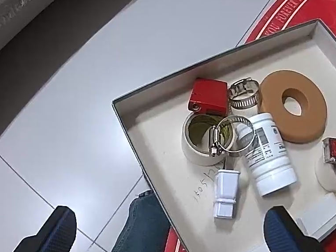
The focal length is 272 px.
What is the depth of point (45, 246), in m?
0.08
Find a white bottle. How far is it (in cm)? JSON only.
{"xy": [269, 154], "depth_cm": 22.3}
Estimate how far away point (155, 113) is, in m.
0.28
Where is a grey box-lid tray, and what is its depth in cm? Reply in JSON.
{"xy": [326, 66], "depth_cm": 30.7}
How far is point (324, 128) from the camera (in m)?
0.27
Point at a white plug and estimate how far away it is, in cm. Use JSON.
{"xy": [227, 194], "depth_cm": 22.1}
